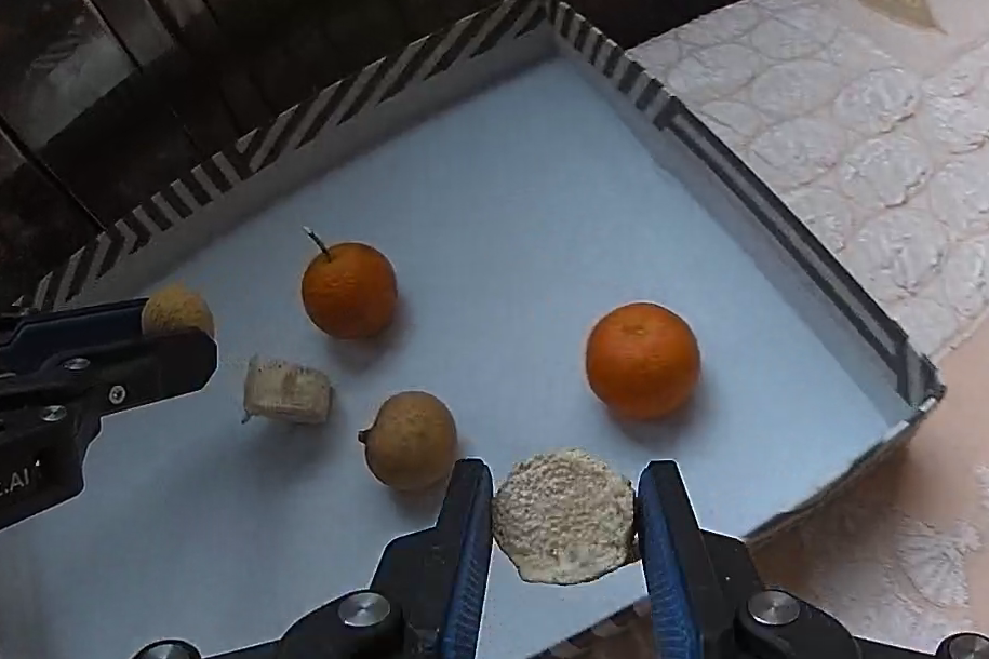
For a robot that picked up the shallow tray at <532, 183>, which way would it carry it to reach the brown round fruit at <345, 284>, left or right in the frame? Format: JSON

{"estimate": "left"}

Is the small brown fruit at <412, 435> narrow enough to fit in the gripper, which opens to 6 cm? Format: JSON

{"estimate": true}

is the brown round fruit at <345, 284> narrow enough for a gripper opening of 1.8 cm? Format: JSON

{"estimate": false}

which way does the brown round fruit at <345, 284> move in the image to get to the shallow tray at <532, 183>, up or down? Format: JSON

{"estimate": "up"}

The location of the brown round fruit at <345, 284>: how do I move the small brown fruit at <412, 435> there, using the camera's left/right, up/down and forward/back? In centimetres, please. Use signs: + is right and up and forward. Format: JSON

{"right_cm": -2.8, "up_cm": 4.3, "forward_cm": 2.7}

